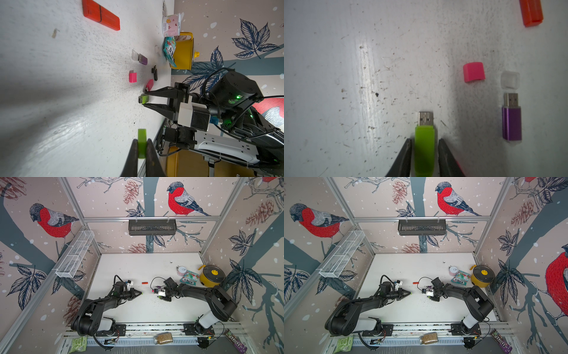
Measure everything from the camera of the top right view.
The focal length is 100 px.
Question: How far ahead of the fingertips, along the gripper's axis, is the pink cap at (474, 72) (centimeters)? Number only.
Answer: 3.2

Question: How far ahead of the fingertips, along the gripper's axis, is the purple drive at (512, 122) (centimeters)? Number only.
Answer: 1.3

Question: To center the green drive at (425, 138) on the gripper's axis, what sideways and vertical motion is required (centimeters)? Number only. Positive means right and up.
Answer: (-0.1, +1.0)

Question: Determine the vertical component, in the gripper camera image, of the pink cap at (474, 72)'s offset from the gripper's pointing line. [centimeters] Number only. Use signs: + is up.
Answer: +5.7

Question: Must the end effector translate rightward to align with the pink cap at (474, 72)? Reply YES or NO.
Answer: YES.

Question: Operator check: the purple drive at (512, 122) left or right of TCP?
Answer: right

